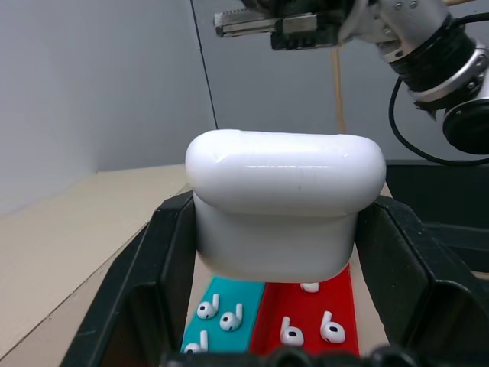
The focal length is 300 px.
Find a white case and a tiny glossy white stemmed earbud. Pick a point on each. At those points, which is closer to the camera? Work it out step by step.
White case: pixel (279, 198), depth ≈ 7.2 cm
Tiny glossy white stemmed earbud: pixel (291, 334), depth ≈ 22.8 cm
Comparison: 7.2 < 22.8
Answer: white case
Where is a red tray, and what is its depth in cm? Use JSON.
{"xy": [284, 298], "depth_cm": 27.2}
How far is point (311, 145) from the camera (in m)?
0.073
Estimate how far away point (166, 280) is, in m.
0.063
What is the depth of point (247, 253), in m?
0.088
